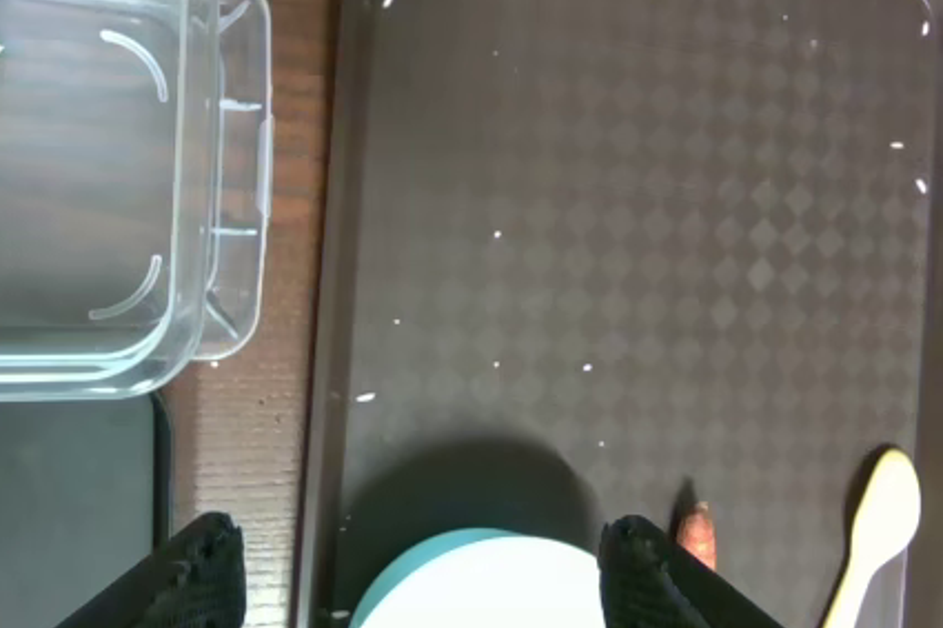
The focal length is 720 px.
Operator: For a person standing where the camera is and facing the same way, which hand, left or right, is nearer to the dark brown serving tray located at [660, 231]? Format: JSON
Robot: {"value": "right"}
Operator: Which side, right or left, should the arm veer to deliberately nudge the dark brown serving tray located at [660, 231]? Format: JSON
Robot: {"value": "right"}
